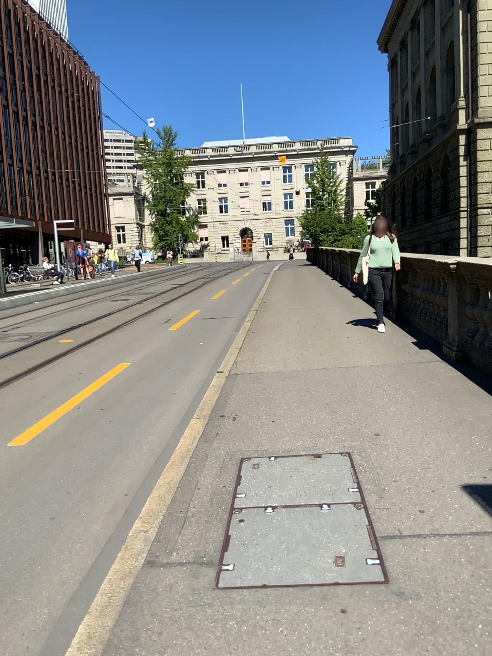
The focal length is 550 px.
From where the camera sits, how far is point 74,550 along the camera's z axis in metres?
2.82

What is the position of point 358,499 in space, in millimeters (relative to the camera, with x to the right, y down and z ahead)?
(597, 928, 2914)

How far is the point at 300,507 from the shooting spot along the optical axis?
114 inches

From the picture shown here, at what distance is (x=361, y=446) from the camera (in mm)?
3670

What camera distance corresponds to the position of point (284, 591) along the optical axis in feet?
7.23

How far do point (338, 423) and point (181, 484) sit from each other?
1370mm

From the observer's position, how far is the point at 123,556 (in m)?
2.59

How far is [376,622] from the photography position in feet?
6.51

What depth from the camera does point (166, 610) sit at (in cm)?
215

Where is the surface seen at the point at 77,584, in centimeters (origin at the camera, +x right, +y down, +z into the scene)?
(-78, 119, 251)

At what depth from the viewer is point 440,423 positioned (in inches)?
159

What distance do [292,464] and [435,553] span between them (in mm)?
1215

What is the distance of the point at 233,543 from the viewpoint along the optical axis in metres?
2.60

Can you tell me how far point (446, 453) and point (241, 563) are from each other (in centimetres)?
166

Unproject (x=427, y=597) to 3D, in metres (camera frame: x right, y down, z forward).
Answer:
(0.70, 1.04, 2.10)
